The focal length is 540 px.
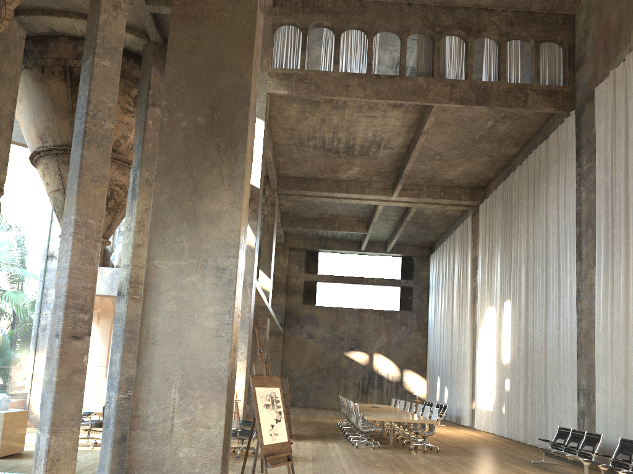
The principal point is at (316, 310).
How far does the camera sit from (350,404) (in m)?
14.5

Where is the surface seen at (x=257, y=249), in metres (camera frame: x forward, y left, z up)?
(13.93, 1.51, 1.57)

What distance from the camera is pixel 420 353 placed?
1181 inches

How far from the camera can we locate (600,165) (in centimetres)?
1229

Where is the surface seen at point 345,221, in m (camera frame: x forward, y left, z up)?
(26.68, -1.41, 4.38)

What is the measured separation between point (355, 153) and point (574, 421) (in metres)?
11.1

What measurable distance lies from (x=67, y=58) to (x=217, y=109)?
3150 millimetres

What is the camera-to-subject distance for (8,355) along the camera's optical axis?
44.8 m

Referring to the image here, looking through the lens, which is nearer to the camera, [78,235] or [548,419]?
[78,235]

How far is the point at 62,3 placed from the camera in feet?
24.5

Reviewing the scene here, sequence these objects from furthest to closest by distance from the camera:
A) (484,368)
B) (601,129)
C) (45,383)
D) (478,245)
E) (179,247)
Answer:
(478,245) → (484,368) → (601,129) → (179,247) → (45,383)

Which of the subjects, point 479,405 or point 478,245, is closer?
point 479,405

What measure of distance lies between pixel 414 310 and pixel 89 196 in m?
25.7

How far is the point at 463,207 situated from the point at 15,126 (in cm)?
1652

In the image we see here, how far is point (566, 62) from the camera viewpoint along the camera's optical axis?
14.3 metres

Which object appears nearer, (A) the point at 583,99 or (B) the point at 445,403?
(A) the point at 583,99

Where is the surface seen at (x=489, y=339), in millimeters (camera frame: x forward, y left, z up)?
(19162, -6116, -1039)

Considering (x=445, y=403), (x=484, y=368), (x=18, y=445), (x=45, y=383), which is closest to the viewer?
(x=45, y=383)

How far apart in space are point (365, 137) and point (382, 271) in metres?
41.5

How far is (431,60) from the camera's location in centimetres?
1452

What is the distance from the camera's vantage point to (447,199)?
21.3m

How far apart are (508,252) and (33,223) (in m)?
22.8

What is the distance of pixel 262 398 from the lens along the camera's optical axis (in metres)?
6.36
